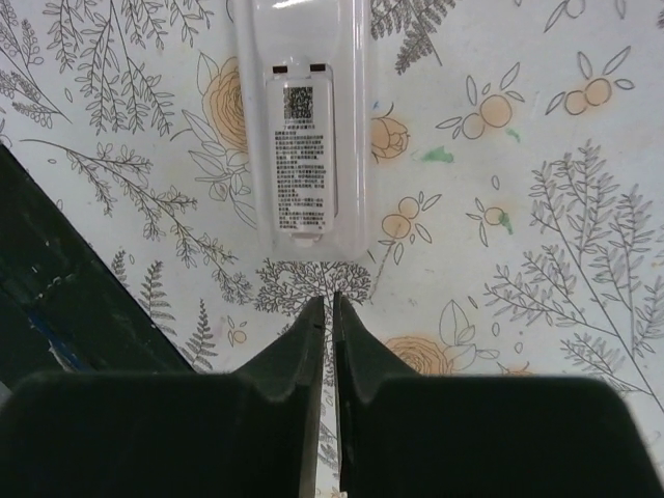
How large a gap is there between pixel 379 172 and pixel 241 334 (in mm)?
112

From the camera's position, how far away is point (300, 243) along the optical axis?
187mm

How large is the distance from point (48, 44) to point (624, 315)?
28.0 cm

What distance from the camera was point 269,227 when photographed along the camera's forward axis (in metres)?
0.189

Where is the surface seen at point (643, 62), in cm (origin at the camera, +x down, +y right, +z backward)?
(-6.9, 11.3, -14.6)

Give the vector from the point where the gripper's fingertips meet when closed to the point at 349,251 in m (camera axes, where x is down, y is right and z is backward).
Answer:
(-0.020, 0.009, -0.032)

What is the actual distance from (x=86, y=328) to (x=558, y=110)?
0.260 meters

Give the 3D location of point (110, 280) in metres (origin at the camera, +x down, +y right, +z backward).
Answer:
(0.014, -0.119, -0.217)

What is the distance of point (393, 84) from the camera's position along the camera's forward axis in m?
0.160

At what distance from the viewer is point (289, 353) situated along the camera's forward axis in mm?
91

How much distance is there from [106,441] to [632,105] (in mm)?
191

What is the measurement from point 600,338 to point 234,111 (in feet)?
0.643

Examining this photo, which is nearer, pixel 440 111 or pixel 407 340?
pixel 440 111

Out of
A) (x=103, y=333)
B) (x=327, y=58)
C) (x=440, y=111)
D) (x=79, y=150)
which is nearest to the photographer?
(x=327, y=58)

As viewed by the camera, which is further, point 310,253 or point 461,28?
point 310,253

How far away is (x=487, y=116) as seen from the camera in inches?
6.30

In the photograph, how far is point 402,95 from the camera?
0.161m

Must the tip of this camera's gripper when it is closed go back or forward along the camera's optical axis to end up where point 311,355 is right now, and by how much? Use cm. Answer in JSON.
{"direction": "back", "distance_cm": 5.7}

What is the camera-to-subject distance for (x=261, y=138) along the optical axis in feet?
0.504

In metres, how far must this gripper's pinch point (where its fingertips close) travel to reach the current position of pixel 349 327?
0.040

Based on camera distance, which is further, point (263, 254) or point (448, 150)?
point (263, 254)

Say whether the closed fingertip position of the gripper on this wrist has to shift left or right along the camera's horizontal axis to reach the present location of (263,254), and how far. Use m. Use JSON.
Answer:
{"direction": "left", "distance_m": 0.032}

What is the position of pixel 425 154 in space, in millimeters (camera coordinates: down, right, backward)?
(-41, 39, -168)

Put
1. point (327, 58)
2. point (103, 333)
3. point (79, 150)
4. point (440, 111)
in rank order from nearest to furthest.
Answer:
point (327, 58) < point (440, 111) < point (79, 150) < point (103, 333)

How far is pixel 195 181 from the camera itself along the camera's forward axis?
186 mm

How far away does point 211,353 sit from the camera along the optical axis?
22.4 centimetres

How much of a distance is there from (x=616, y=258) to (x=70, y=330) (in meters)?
0.285
